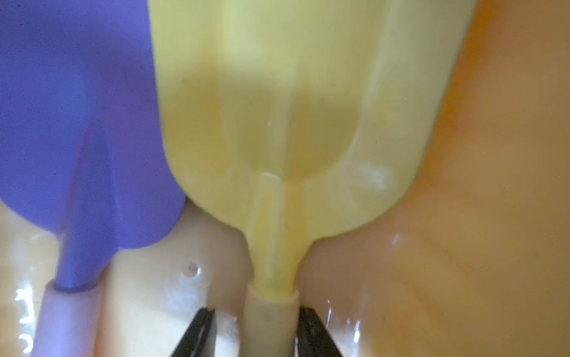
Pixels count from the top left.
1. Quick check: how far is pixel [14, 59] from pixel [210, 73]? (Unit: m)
Approximately 0.058 m.
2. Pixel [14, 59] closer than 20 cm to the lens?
Yes.
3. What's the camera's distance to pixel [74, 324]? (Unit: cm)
Approximately 7.7 cm.
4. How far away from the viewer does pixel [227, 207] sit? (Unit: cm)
Approximately 7.7 cm.
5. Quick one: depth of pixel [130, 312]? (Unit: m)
Approximately 0.092 m.
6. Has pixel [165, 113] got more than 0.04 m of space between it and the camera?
Yes.
